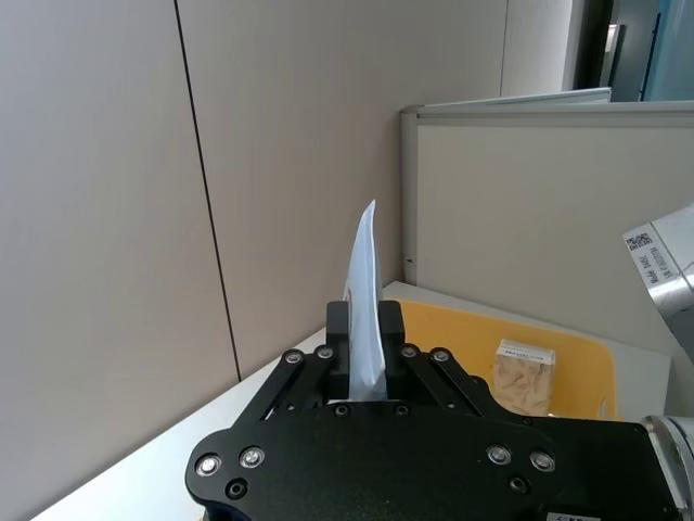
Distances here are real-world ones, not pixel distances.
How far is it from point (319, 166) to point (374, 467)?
0.576 meters

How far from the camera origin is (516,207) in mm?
678

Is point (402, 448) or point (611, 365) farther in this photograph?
point (611, 365)

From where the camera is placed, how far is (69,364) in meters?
0.432

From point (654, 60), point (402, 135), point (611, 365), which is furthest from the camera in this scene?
point (654, 60)

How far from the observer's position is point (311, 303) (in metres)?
0.730

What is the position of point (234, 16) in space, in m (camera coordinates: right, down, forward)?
(-0.123, -0.270, 0.468)

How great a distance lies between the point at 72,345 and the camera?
42.9cm

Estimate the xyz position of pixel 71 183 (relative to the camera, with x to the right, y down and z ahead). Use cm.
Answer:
(-25.3, -7.2, 38.9)

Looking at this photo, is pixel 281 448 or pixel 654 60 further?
pixel 654 60

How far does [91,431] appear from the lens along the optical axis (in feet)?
1.538

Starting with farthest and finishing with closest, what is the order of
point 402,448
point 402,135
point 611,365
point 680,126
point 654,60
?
point 654,60
point 402,135
point 680,126
point 611,365
point 402,448

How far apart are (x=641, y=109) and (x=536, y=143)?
5.20 inches

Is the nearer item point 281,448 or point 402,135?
point 281,448

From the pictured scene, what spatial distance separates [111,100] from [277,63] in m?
0.211

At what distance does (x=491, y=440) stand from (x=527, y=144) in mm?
610

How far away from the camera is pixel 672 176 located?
1.731 feet

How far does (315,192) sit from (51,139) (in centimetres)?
35.4

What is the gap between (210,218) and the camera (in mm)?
523

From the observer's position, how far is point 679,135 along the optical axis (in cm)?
50.9

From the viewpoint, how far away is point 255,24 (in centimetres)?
49.0

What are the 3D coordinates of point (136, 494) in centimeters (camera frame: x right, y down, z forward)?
(-22.2, 24.6, 44.7)

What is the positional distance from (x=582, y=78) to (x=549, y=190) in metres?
1.278
